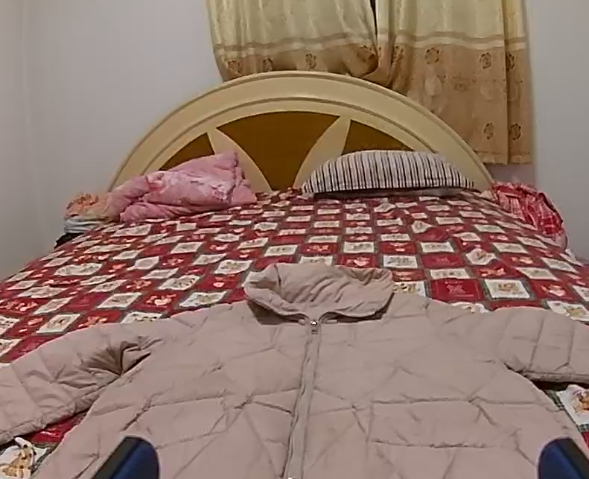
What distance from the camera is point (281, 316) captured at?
26.79 inches

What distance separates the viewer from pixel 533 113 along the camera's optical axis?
1.90 metres

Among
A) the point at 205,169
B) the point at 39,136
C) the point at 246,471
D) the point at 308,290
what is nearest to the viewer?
the point at 246,471

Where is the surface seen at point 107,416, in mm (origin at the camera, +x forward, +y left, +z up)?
(421, 199, -175)

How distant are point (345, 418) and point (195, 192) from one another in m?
1.42

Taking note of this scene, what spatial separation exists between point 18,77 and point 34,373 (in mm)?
2357

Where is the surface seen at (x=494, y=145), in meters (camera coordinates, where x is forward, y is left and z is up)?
(1.925, -0.896, 0.456)

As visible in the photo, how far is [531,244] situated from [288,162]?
126.0 cm

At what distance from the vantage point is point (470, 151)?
194.3 centimetres

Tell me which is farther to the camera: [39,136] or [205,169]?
[39,136]

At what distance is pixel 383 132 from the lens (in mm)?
1993

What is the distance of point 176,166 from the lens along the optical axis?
210.6 centimetres

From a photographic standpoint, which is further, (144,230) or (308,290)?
(144,230)

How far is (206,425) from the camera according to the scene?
0.39 m

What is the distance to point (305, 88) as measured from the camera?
200.1cm

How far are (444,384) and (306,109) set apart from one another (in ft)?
5.78

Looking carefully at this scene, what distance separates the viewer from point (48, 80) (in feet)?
7.19

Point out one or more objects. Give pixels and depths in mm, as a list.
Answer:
- collar [318,292]: 752 mm
- headboard [284,117]: 2044 mm
